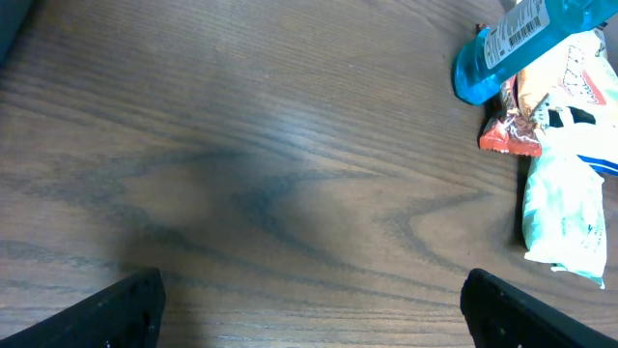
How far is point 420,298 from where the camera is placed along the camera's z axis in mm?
225

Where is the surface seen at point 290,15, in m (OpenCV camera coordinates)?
(-0.018, -0.136, 0.268)

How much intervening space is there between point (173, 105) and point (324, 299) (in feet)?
0.53

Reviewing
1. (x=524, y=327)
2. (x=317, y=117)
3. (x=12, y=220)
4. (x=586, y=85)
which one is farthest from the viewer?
(x=586, y=85)

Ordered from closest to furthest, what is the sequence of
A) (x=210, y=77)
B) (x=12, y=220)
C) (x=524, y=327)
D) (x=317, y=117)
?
1. (x=524, y=327)
2. (x=12, y=220)
3. (x=210, y=77)
4. (x=317, y=117)

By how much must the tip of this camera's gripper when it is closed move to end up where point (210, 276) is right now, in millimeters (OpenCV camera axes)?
(-58, 26, 88)

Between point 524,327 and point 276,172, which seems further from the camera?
point 276,172

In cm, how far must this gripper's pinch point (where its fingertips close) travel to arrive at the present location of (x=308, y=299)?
11.2

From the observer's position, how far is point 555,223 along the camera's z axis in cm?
25.5

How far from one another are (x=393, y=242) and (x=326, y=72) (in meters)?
0.15

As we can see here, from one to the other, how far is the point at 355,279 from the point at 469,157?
163mm

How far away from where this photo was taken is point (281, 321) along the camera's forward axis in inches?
7.42

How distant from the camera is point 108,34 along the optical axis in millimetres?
208

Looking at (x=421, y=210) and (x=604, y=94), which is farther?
(x=604, y=94)

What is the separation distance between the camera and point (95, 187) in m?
0.18

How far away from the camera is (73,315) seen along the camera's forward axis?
0.217ft

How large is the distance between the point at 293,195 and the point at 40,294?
0.14m

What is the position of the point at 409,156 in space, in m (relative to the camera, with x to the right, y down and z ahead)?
(0.083, -0.016, 0.263)

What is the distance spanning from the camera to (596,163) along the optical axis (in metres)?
0.30

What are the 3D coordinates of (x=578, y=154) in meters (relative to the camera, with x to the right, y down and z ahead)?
(0.257, -0.020, 0.298)

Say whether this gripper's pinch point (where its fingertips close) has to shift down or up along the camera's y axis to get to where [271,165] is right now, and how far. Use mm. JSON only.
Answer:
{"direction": "up", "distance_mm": 40}

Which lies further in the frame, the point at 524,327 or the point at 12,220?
the point at 12,220

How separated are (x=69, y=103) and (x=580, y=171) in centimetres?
40.1

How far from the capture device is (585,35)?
14.64 inches

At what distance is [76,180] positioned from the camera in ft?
0.57

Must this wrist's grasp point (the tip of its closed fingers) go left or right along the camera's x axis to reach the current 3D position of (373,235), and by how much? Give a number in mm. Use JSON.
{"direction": "right", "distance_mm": 46}

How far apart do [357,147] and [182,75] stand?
138mm
